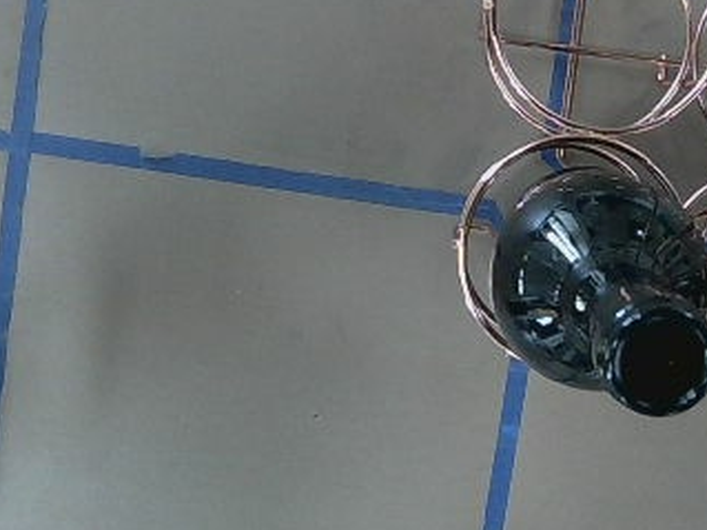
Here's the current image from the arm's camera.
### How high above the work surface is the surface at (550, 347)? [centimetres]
It's 17.1 centimeters up.

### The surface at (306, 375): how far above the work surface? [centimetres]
It's 0.0 centimeters up.

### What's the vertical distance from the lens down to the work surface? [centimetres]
The camera is at 48.9 centimeters.

